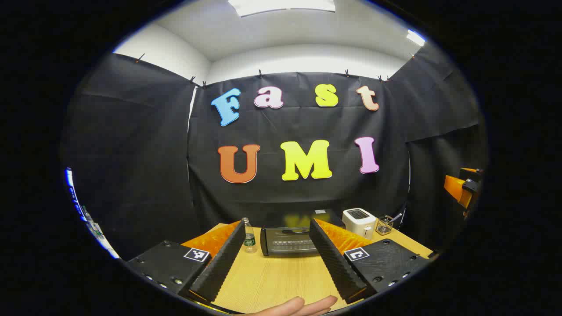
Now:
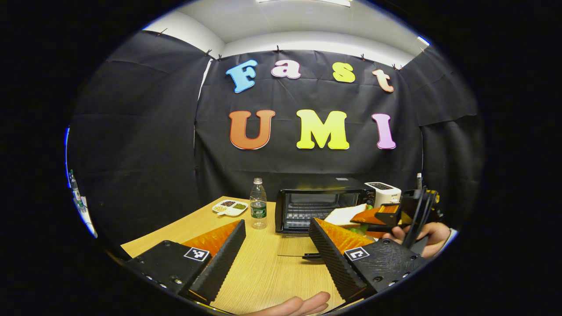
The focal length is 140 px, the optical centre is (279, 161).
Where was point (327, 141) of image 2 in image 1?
[310, 171]
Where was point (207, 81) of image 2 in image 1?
[194, 113]
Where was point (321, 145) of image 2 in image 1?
[305, 176]
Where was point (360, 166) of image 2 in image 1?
[344, 192]
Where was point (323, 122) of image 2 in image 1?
[306, 153]
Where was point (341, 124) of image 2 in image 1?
[324, 154]
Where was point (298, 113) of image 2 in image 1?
[282, 146]
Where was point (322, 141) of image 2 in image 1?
[306, 172]
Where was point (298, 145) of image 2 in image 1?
[283, 177]
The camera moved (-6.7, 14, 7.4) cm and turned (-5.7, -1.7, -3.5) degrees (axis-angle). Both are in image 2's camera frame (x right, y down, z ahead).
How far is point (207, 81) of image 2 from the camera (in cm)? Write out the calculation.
Same point in image 1: (194, 113)
Lens distortion: too large to triangulate
Depth by eye ≈ 83.0 cm
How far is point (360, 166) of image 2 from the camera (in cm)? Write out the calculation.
Same point in image 1: (344, 192)
Lens distortion: too large to triangulate
Depth by eye ≈ 79.4 cm
